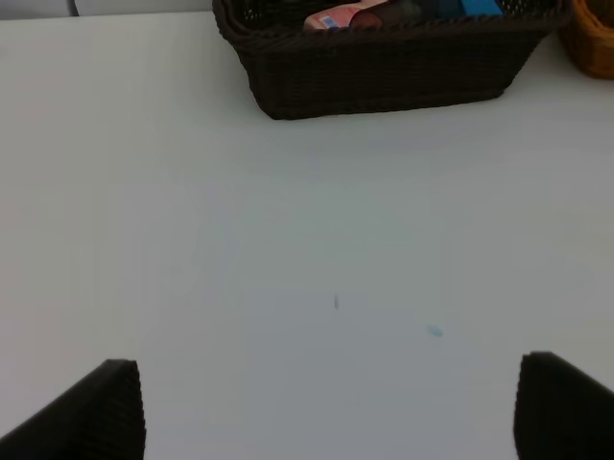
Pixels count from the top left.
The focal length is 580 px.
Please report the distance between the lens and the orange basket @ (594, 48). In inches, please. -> Approx. 21.5 inches.
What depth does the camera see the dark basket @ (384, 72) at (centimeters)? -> Approx. 49.4 centimeters.
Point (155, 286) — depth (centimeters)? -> Approx. 42.4 centimeters.
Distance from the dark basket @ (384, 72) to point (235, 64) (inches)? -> Approx. 6.3 inches.
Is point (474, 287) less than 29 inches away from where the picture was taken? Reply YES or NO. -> YES.
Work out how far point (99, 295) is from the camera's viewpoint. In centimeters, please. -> Approx. 41.9 centimeters.
